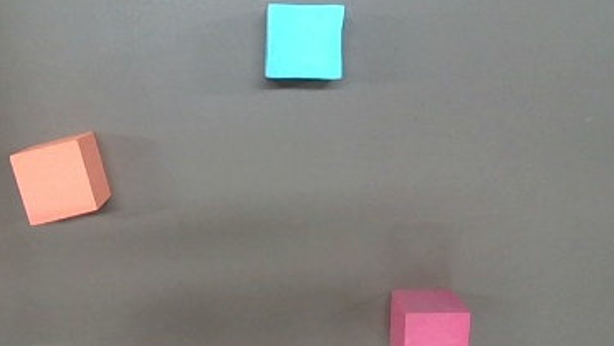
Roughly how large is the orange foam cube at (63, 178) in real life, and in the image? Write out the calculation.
Real size ≈ 7.3 cm
Edge pixels: (20, 190), (103, 168)
Apparent size = sqrt((103 - 20)^2 + (190 - 168)^2) = 86 px
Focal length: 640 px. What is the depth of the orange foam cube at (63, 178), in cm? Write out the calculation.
Depth = focal length * real size / apparent size = 640 * 7.3 / 86 = 54.3 cm
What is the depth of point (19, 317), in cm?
62.8
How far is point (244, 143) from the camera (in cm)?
59.3
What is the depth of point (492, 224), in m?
0.61
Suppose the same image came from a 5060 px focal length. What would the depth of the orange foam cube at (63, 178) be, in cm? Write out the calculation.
Depth = focal length * real size / apparent size = 5060 * 7.3 / 86 = 429.5 cm
